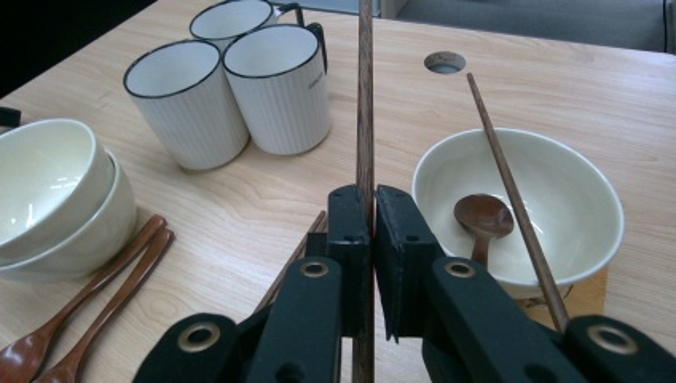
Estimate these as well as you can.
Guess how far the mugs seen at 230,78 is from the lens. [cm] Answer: The depth is 29.3 cm.
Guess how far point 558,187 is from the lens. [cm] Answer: The depth is 24.1 cm.
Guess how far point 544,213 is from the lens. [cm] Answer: The depth is 25.2 cm.
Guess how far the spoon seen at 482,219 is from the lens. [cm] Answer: The depth is 24.7 cm.
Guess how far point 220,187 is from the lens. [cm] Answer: The depth is 33.6 cm.
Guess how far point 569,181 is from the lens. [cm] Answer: The depth is 23.3 cm.
